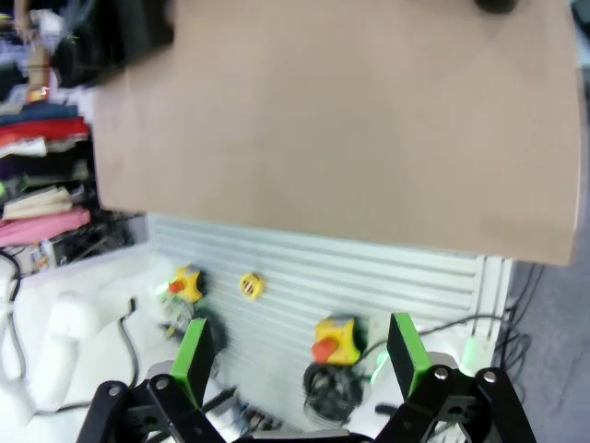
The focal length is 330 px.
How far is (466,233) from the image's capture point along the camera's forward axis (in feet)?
1.183

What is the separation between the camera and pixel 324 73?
0.423 metres

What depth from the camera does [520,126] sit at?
293 millimetres

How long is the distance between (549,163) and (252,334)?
77.6cm

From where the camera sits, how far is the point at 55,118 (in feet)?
4.713

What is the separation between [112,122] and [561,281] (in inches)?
64.06

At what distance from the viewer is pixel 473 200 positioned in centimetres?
34.7

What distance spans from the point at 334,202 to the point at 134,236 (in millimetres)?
2937

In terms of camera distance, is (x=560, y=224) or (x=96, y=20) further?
(x=96, y=20)

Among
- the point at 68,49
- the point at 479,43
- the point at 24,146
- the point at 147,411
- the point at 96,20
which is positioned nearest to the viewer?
the point at 147,411

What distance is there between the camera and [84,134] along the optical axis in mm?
1620

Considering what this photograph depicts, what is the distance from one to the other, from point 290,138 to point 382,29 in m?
0.205

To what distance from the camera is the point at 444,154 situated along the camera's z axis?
35.6 cm

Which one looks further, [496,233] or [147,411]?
[496,233]

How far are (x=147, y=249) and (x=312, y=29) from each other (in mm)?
2040

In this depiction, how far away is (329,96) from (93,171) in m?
1.744

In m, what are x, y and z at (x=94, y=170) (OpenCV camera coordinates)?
(-1.157, -0.338, 1.685)

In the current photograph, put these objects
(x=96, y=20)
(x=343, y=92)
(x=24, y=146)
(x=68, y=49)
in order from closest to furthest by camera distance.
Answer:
(x=343, y=92)
(x=96, y=20)
(x=68, y=49)
(x=24, y=146)

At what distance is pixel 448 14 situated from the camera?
11.92 inches

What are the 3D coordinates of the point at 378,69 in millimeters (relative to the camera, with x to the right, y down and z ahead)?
(104, -197, 377)

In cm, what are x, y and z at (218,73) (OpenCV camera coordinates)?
(-13.6, -27.6, 54.3)

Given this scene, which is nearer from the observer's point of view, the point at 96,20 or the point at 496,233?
the point at 496,233

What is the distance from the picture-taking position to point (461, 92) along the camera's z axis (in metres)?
0.324
